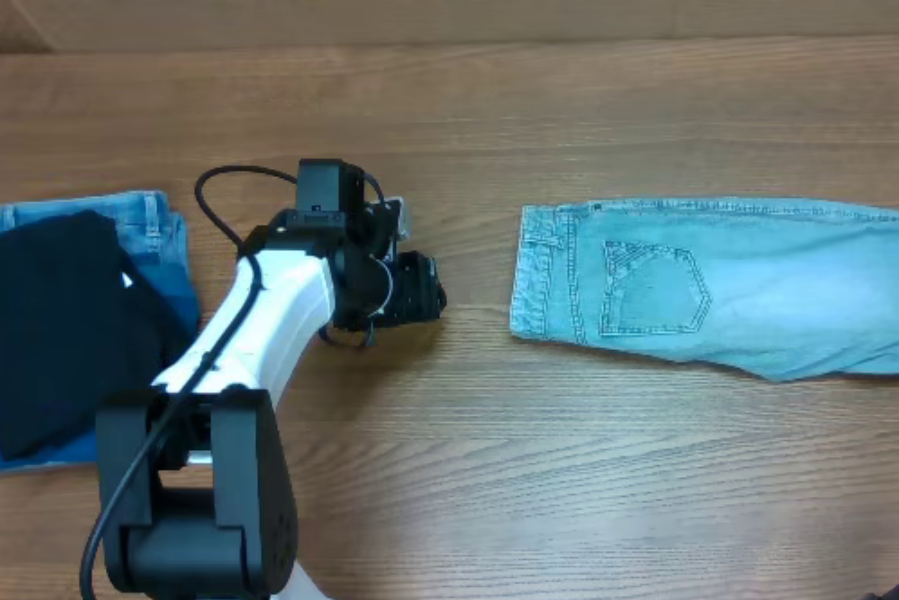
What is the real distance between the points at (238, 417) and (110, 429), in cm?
7.1
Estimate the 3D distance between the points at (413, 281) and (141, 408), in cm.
37.1
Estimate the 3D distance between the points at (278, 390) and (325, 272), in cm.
11.2
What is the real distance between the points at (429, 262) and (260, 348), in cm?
33.2
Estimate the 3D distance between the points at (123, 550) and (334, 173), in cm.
35.7
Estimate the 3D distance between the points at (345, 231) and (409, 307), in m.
0.147
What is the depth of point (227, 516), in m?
0.456
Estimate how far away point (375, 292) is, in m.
0.765
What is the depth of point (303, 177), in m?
0.705
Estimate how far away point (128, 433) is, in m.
0.451
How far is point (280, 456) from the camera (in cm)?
48.4
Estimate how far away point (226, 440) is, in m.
0.451
